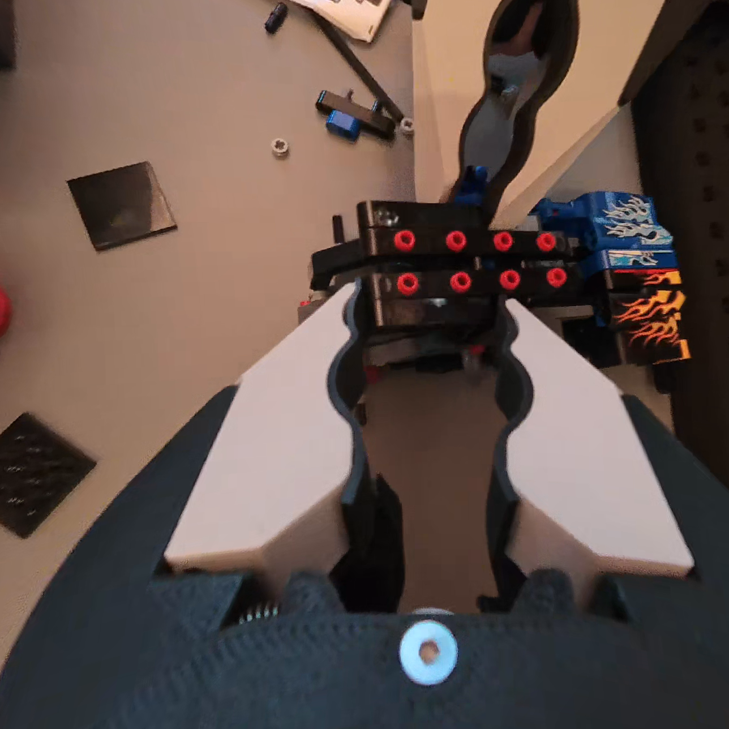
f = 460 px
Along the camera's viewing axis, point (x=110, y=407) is 20.0 cm out.
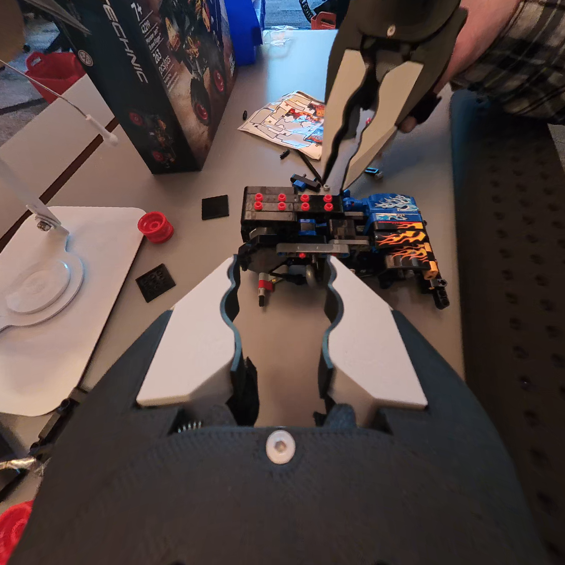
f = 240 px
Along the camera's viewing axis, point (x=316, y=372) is 19.6 cm out.
